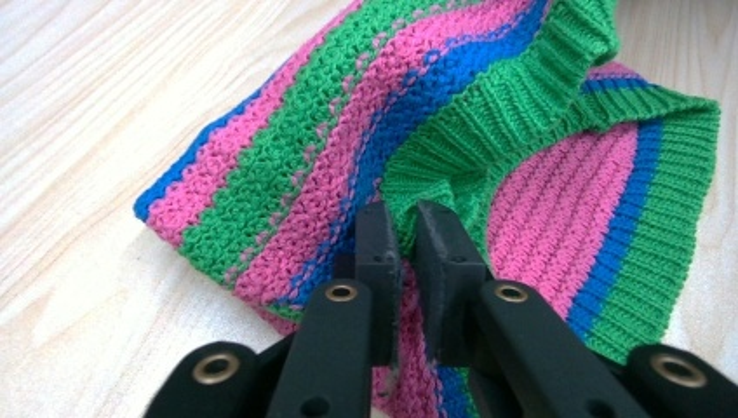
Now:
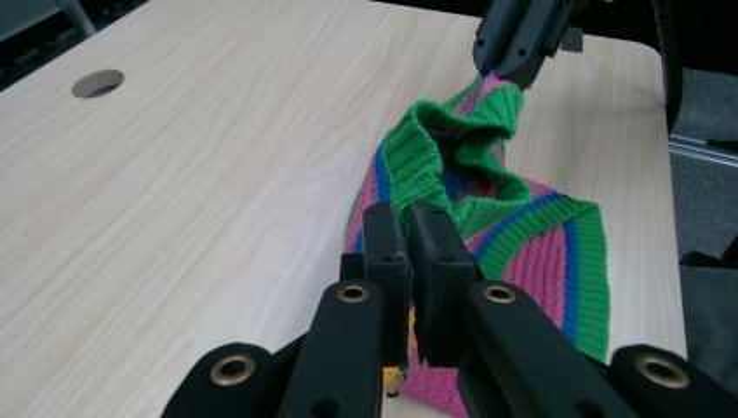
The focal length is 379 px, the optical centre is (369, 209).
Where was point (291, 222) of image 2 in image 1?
hidden
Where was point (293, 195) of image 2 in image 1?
[253, 67]
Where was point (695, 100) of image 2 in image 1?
out of view
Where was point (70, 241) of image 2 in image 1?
out of view
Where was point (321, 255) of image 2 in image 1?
hidden
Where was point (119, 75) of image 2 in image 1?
out of view
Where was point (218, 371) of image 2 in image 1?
on the gripper
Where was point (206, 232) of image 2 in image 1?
[104, 118]
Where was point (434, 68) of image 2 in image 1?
out of view
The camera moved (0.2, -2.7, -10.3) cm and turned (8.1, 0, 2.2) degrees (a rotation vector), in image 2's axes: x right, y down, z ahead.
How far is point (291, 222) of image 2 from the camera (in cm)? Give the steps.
In image 1: hidden, so can't triangulate
Depth ≈ 26.6 cm
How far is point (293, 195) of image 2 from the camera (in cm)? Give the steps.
In image 1: (253, 67)
Lens distortion: small
With the camera's turn undone = (253, 67) rotated by (-8.1, 0, -2.2) degrees = (254, 130)
Parallax in y = 130 − 195 = -65 px
Pixels from centre = 130 − 209 = -79 px
Depth = (focal length × move down − pixels from centre × move ahead) ÷ parallax = (379 × (-2.7) − (-79) × (-10.3)) ÷ (-65) = (-1023.3 − 813.7) ÷ (-65) = -1837 ÷ (-65) = 28.3 cm
